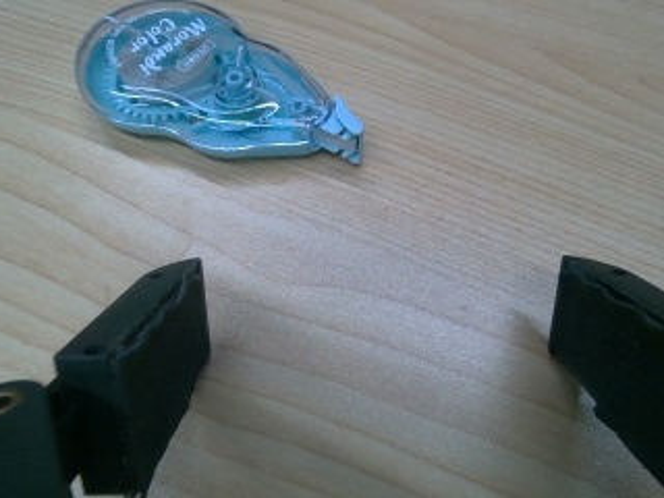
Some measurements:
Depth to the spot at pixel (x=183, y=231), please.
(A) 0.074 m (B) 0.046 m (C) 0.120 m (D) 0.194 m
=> (C)
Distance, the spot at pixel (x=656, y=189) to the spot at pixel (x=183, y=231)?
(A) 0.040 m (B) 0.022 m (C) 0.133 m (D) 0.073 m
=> (C)
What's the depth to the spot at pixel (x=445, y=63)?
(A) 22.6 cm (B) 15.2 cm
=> (B)
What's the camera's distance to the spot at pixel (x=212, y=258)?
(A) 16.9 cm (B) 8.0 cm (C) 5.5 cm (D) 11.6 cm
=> (D)
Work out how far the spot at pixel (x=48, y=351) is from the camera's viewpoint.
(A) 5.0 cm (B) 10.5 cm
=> (B)
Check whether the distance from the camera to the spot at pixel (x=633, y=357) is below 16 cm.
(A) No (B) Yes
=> (B)
